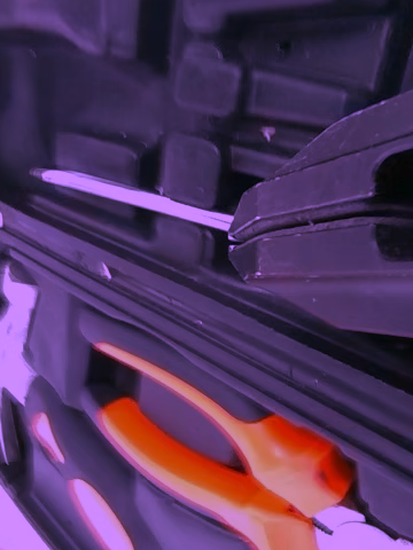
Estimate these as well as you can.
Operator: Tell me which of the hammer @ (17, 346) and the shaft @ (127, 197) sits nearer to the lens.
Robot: The shaft
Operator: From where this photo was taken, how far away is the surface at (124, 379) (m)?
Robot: Roughly 0.168 meters
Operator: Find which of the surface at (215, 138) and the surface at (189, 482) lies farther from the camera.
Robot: The surface at (189, 482)
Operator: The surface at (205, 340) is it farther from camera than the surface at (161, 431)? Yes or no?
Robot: No
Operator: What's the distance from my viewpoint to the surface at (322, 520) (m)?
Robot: Roughly 0.110 meters
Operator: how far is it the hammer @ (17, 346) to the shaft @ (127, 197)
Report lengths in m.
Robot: Roughly 0.100 meters
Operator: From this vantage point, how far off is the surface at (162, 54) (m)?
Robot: Roughly 0.135 meters
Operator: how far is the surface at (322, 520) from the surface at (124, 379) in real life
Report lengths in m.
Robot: Roughly 0.085 meters
